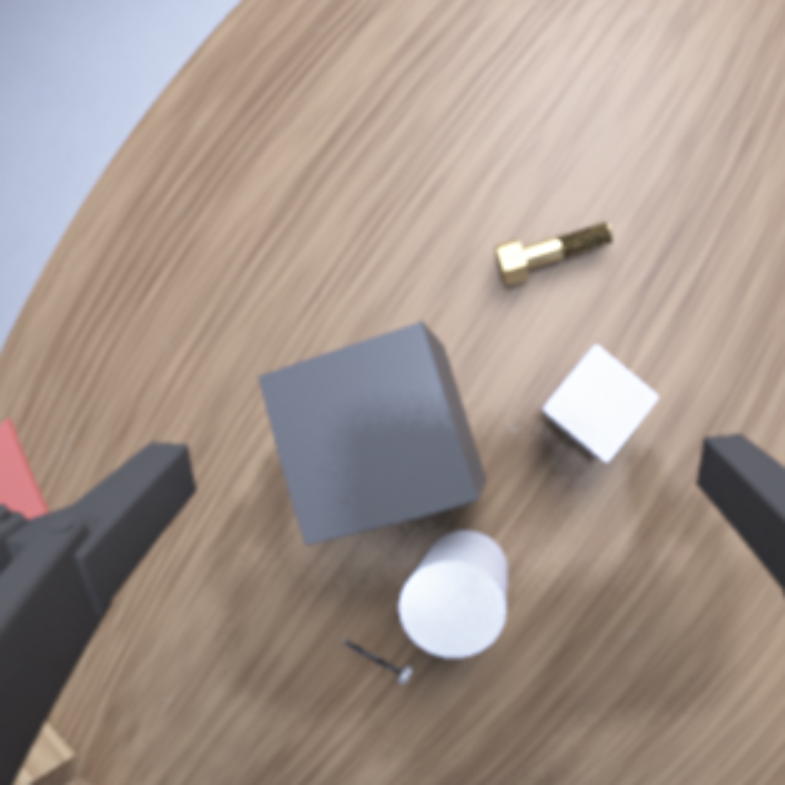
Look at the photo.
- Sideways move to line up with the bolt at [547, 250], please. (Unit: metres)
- The off-center distance of the bolt at [547, 250] from the gripper centerline is 0.033 metres to the right.
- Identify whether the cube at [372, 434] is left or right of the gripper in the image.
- With respect to the fingers, the cube at [372, 434] is located on the left.
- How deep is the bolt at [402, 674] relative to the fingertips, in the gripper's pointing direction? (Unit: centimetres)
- Measured along the approach axis, the fingertips are short of the bolt at [402, 674] by 3.2 centimetres.
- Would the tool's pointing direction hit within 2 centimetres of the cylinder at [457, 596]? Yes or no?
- No
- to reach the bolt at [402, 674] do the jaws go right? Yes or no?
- No
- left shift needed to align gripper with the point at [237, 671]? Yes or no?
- Yes
